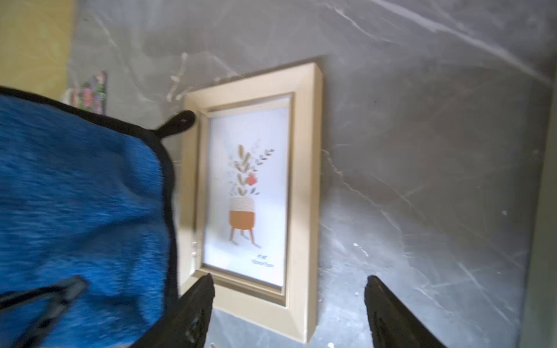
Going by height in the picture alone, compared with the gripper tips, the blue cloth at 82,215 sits higher.
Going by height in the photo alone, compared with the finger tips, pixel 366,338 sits lower.
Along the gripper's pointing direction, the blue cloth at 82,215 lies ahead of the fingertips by 3.1 centimetres.
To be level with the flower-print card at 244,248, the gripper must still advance 7.9 centimetres.
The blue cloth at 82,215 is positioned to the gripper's left.
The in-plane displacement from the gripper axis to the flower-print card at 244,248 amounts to 3.6 centimetres to the left and 5.9 centimetres down.
